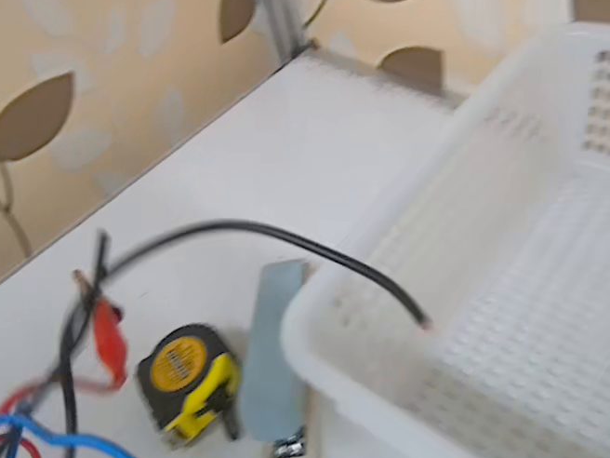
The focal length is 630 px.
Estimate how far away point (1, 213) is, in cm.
66.7
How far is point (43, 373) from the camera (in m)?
0.520
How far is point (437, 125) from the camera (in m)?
0.620
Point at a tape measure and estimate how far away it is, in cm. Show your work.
Pixel: (188, 377)
Opposite edges: (181, 327), (198, 436)
Size in the image = sqrt((198 - 181)^2 + (436 - 327)^2) = 110 px
Actual size: about 7.5 cm
Depth = focal length * actual size / size in the image = 630 * 7.5 / 110 = 43.0 cm
